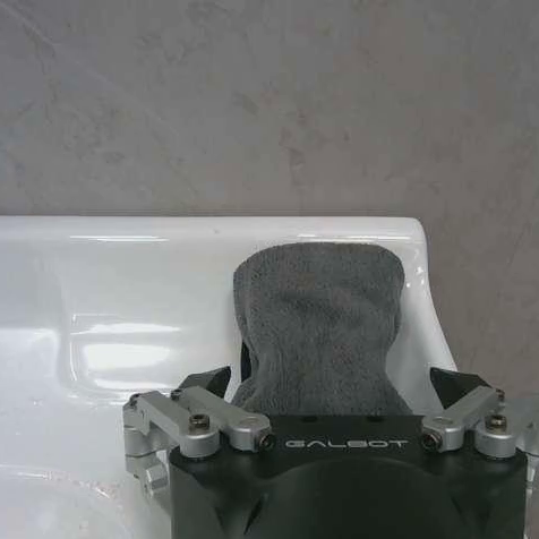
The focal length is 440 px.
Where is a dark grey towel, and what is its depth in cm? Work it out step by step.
Pixel: (322, 323)
Opposite edges: (240, 329), (399, 328)
Size in the image = √((399 - 240)² + (329 - 328)²) = 159 px
Actual size ≈ 7.8 cm
Distance from the camera = focal length · actual size / size in the image = 440 · 7.8 / 159 = 21.6 cm
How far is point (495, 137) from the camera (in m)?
0.250
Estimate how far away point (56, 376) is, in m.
0.245
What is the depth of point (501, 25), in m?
0.214
